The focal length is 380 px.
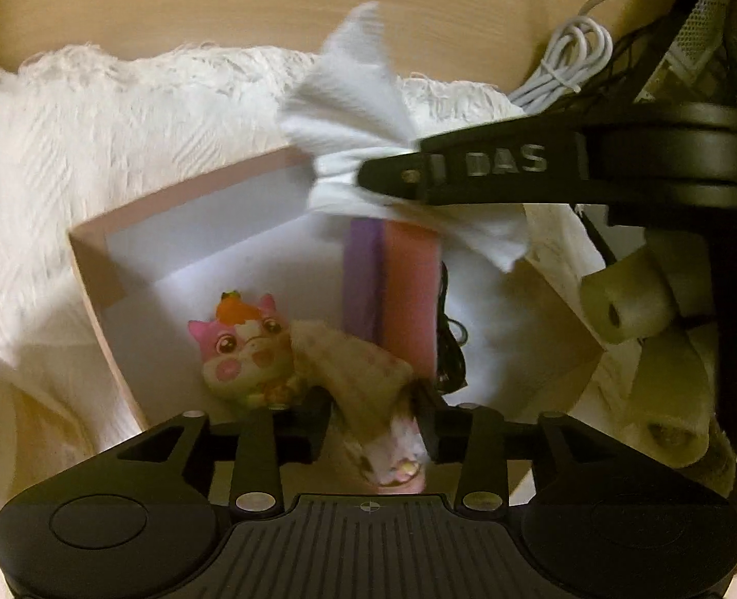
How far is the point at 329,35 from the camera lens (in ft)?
0.74

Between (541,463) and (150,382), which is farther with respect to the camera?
(150,382)

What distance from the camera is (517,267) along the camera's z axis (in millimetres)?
205

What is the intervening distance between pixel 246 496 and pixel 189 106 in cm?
22.5

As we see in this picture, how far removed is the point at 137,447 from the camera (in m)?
0.07

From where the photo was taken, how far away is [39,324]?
0.520 ft

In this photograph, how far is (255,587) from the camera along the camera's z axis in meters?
0.04

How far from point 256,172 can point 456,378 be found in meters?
0.16

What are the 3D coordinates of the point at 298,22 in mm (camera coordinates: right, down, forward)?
(-48, -189, 210)

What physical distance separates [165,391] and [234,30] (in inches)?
8.96

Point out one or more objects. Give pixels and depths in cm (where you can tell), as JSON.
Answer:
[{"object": "plush toy", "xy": [244, 349], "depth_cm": 16.0}, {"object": "white towel", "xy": [85, 138], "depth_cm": 15.6}, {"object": "box", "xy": [95, 271], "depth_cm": 15.5}, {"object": "black cord", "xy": [450, 338]}, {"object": "tissue", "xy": [352, 107]}, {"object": "patterned cloth", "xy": [362, 369]}]

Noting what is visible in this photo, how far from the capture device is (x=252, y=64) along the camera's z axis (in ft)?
0.71

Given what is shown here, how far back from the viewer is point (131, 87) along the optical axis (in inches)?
6.62

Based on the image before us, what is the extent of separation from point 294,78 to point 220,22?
68mm

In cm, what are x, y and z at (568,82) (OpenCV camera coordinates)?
(17.2, -18.6, 25.9)

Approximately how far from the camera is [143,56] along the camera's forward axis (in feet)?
0.61

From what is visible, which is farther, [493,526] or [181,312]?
[181,312]
